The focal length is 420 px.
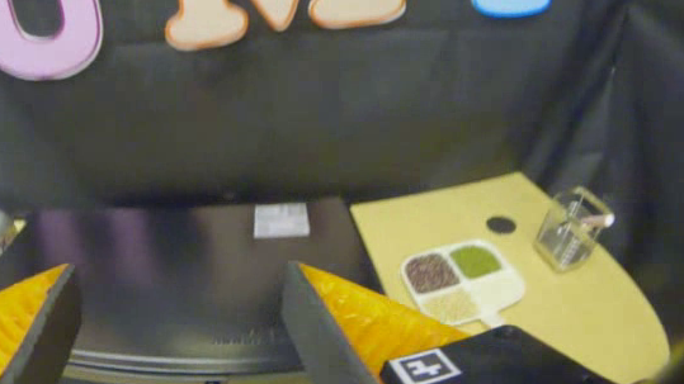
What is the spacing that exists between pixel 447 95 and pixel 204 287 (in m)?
0.529

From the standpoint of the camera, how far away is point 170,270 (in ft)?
0.999

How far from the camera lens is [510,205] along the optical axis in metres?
0.725

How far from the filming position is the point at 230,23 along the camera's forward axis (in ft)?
1.675

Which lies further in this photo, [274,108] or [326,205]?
[274,108]

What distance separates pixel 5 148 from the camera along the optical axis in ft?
1.790

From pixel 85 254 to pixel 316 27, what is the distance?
1.477ft

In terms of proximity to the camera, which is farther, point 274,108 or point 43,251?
point 274,108

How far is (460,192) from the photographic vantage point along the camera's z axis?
2.504ft

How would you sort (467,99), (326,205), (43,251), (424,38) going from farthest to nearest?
(467,99) → (424,38) → (326,205) → (43,251)

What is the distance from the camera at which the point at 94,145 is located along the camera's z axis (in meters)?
0.581

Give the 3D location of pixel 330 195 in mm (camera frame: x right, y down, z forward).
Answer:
(-19, 8, 732)

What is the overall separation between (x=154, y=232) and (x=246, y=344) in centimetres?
16.0

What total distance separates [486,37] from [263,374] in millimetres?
628

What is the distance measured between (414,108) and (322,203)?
1.101 ft

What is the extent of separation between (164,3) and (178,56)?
0.092 metres

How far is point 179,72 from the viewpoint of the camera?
539 mm

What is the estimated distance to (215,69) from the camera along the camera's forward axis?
549 millimetres

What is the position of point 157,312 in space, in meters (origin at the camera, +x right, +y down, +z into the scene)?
(-0.120, 0.103, 0.265)

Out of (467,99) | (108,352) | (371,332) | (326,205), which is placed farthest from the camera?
(467,99)

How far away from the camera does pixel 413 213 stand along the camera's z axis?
2.311 ft

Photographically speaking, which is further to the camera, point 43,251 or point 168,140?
point 168,140

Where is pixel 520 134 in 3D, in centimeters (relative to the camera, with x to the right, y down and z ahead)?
(36.2, -10.2, 76.5)
